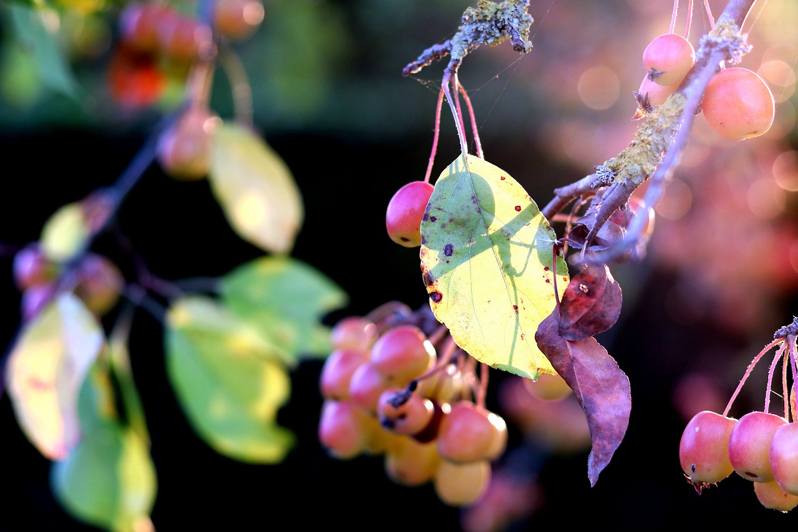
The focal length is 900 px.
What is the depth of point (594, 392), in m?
0.161
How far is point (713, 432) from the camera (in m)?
0.188
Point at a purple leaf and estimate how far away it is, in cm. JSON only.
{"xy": [590, 388], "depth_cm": 16.1}
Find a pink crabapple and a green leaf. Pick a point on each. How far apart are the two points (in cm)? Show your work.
Pink crabapple: at (706, 448), depth ≈ 18.7 cm
Green leaf: at (490, 266), depth ≈ 17.1 cm
Difference in the image plane ≈ 6.0 cm
Depth difference = 18.7 - 17.1 = 1.6 cm
Total distance = √(difference in the image plane² + depth difference²) = √(6.0² + 1.6²) = 6.2 cm
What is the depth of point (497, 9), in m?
0.172
